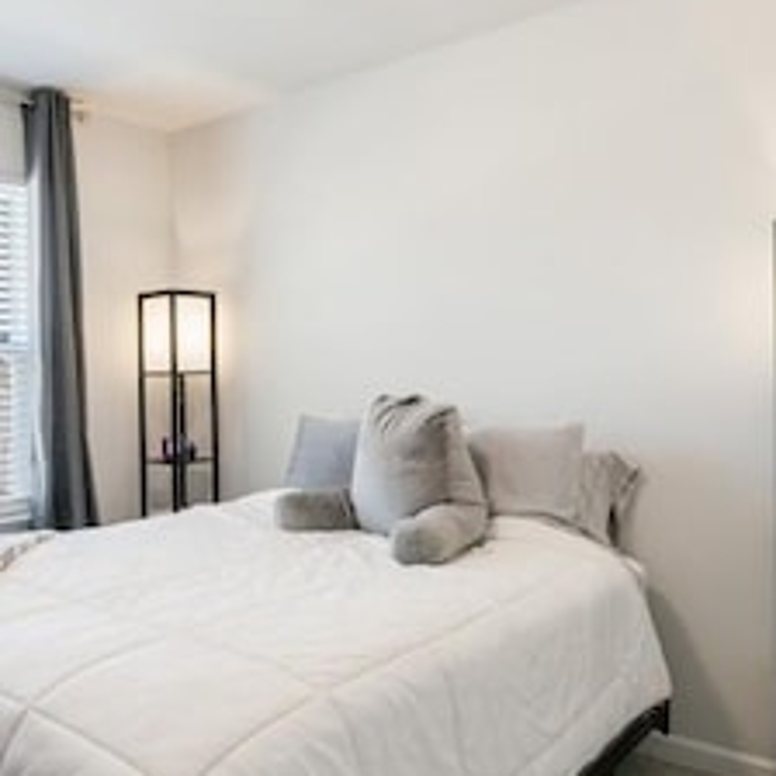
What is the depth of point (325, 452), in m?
2.984
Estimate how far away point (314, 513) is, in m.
2.699
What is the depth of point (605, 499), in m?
2.674
